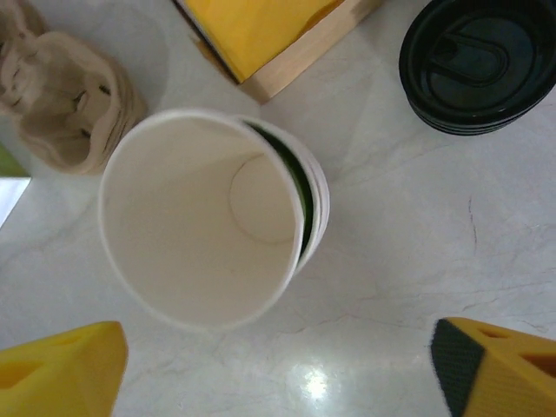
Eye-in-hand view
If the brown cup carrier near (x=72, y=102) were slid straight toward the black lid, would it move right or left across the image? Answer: right
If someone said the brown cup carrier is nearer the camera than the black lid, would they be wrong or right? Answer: wrong
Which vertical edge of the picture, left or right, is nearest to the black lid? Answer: right
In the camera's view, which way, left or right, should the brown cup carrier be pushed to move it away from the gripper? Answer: left
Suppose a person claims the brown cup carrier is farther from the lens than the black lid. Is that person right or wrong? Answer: right
